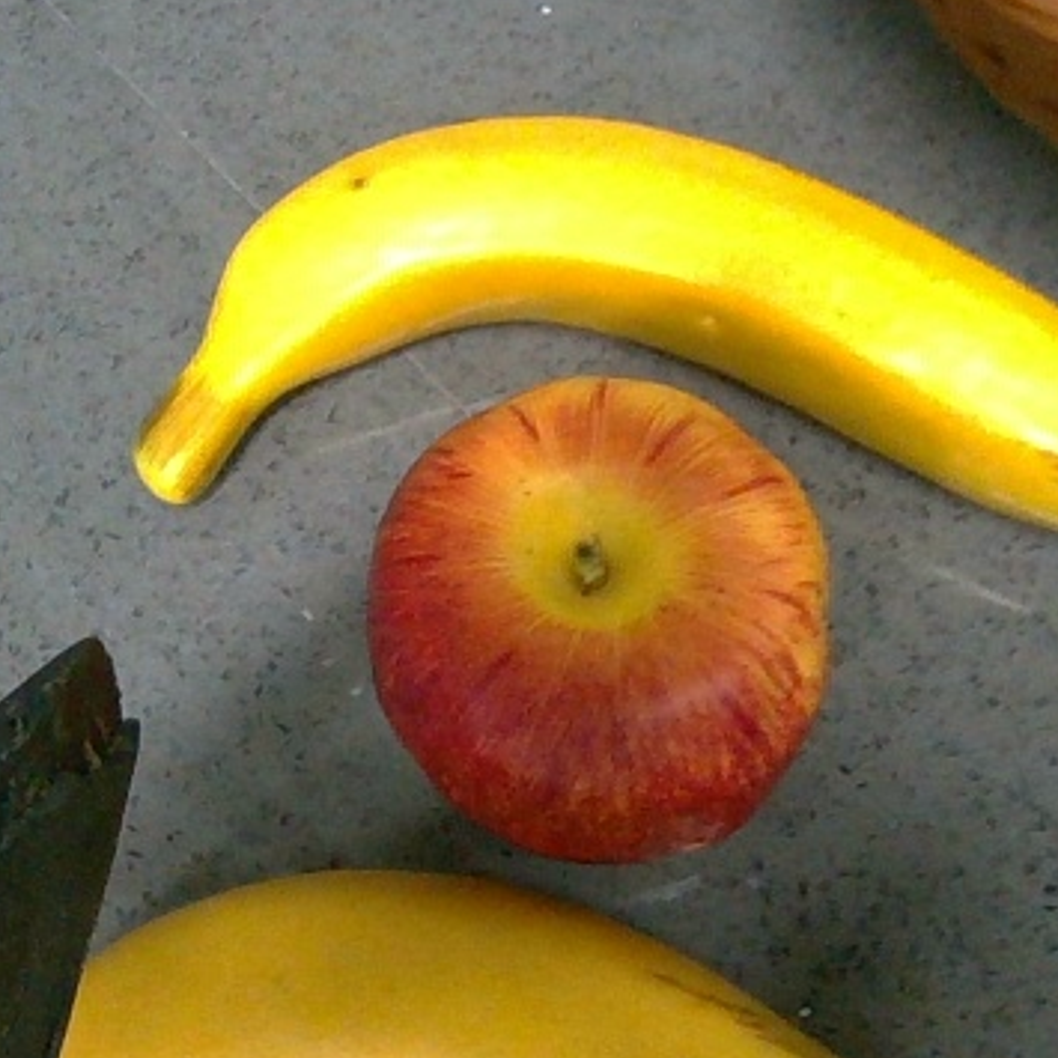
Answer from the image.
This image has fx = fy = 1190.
Query: If the camera swivels sideways, in which direction, right or left, does the banana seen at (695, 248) get centred before it is lost?
Result: right
Query: If the banana is the target, which direction of camera turn would correct the aim, left or right?
Result: right
